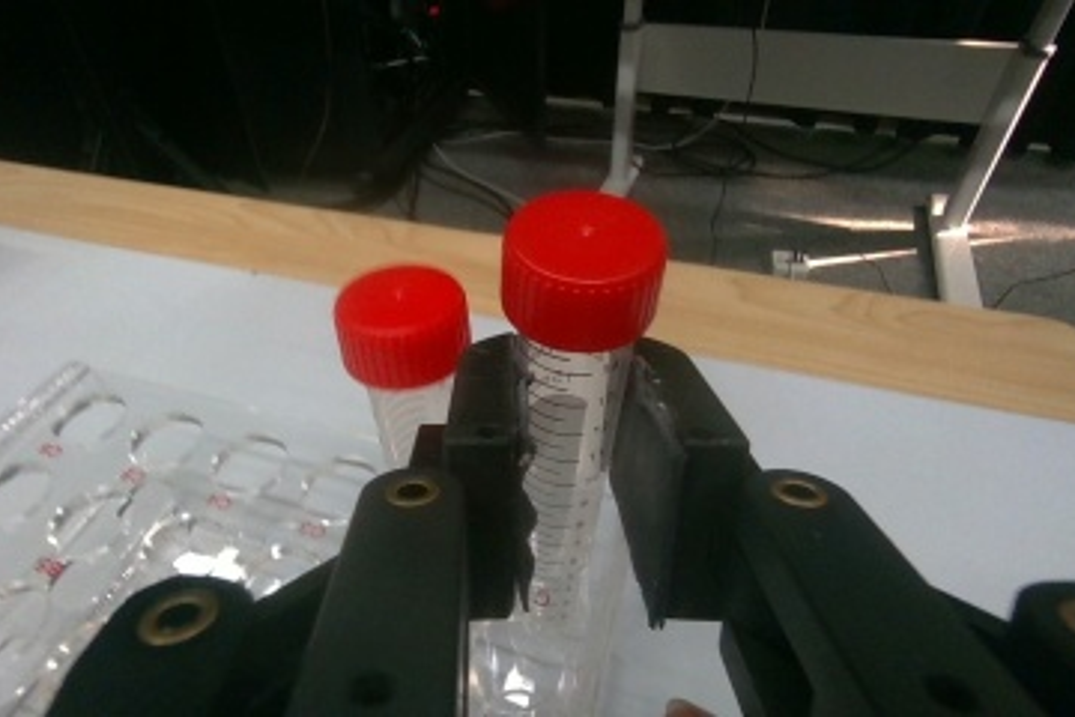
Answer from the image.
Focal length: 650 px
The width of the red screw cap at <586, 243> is 1.6 cm.
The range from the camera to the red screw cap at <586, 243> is 6.7 cm.
